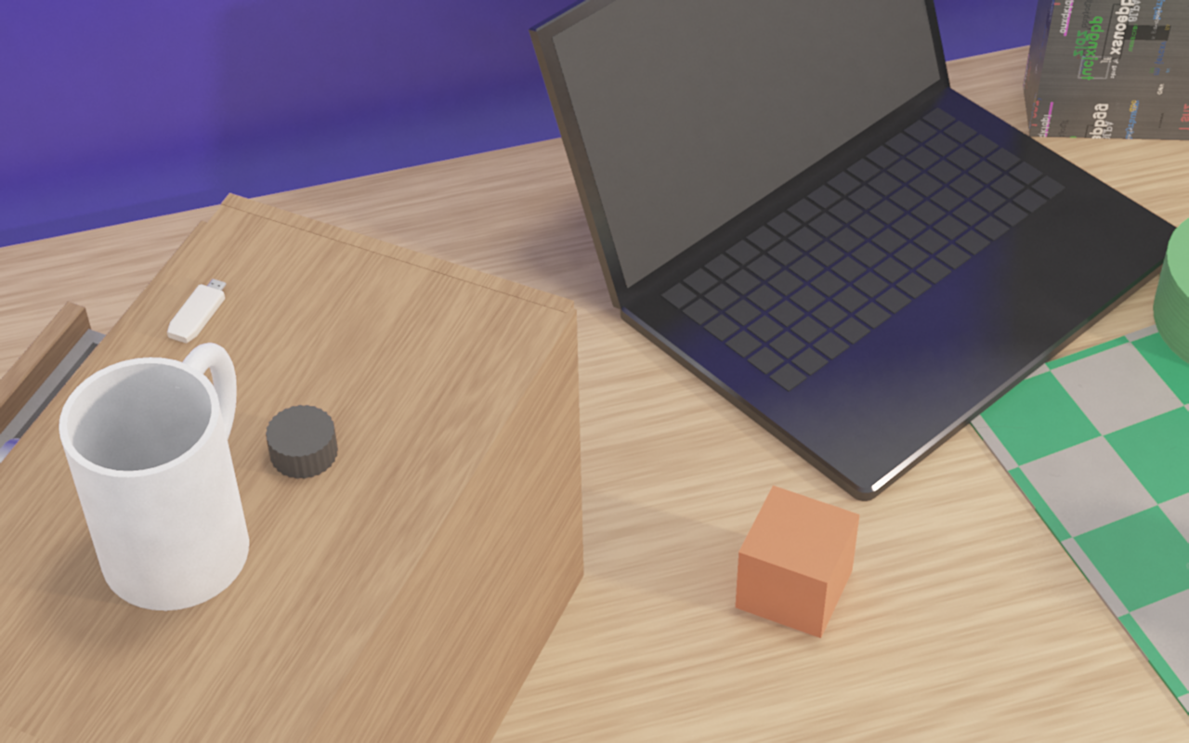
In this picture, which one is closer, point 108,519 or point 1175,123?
point 108,519

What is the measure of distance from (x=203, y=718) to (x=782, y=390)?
49.8 cm

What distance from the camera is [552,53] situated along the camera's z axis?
1.221m

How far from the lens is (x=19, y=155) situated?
4.480 feet

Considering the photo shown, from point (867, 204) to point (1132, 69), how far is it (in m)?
0.200

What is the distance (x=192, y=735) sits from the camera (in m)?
0.859

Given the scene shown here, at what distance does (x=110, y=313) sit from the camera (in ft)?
4.346

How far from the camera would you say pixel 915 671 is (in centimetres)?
113.4

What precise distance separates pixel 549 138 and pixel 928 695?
539 mm

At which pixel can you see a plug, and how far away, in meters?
(197, 311), 1.015 meters

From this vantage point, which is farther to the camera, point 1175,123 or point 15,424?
point 1175,123

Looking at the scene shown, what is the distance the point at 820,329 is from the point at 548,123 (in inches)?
11.52

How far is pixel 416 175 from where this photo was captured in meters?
1.408

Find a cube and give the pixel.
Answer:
[796, 561]

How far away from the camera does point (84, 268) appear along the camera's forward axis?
4.436 feet

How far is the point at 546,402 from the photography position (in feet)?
3.348

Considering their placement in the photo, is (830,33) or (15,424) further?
(830,33)

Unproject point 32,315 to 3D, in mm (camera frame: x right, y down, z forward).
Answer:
(-358, -36, 1324)

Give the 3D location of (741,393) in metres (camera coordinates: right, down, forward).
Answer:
(0.089, 0.013, 1.256)
